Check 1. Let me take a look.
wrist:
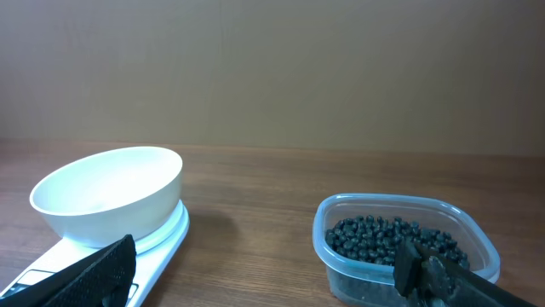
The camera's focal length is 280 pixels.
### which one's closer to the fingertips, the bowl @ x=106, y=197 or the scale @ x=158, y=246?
The scale

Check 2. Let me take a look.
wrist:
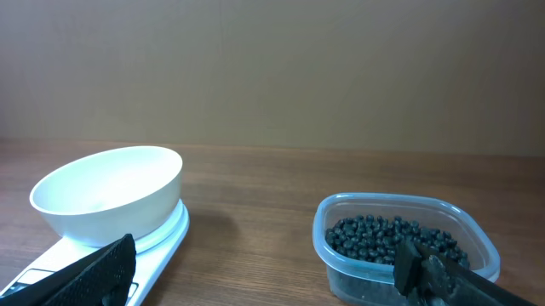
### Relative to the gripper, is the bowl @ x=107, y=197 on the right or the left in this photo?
Left

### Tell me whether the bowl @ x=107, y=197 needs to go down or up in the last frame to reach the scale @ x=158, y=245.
Down

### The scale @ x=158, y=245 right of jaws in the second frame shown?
No

